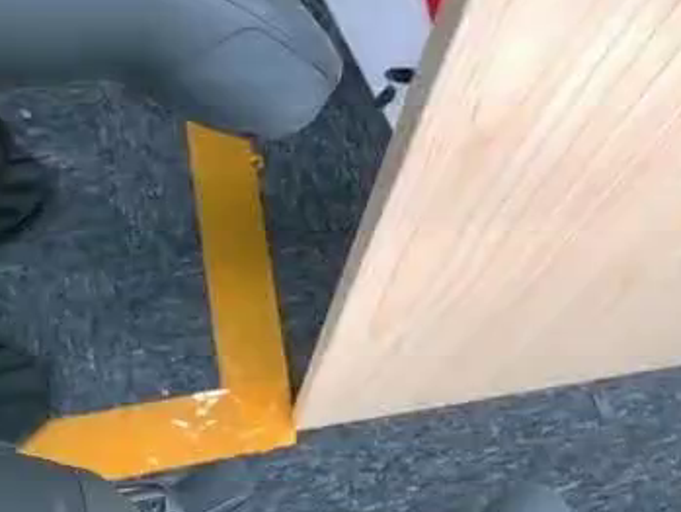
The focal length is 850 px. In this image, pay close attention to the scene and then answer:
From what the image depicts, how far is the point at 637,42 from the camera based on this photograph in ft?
0.963

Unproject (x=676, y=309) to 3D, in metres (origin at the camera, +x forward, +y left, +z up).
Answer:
(0.649, -0.259, -0.042)

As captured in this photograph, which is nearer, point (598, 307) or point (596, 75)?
point (596, 75)

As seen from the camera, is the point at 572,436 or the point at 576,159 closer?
the point at 576,159

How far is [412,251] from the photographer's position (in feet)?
1.412

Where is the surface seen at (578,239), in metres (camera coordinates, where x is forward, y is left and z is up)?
(0.462, -0.130, 0.009)

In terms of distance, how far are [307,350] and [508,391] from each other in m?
0.198

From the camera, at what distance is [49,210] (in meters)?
0.842

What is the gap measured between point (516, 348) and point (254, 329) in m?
0.274

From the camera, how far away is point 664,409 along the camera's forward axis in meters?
0.851

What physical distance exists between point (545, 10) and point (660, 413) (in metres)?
0.679

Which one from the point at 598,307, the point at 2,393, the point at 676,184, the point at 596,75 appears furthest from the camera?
the point at 2,393

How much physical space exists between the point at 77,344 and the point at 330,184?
307 mm

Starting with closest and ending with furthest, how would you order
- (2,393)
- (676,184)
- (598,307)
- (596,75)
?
(596,75) < (676,184) < (598,307) < (2,393)

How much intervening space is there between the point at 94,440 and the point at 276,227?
0.904 ft

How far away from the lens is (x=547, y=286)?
52.9cm

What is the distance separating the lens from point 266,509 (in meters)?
0.756

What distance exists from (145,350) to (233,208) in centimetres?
17.4

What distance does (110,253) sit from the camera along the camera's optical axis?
32.77 inches

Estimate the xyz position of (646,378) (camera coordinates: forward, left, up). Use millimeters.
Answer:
(861, -315, -126)

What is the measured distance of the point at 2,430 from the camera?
73.8cm

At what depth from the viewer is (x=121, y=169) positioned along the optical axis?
870mm
